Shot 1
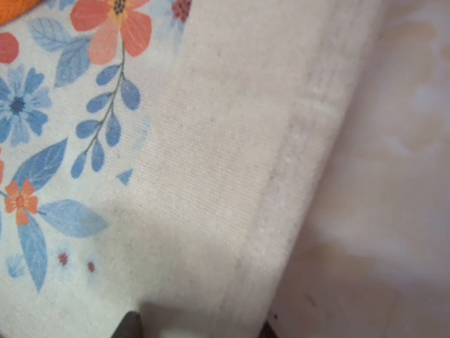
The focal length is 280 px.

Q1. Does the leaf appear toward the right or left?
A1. Left

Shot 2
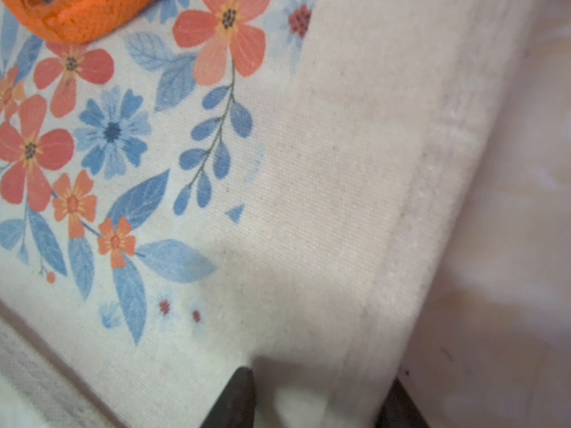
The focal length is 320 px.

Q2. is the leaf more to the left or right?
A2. Left

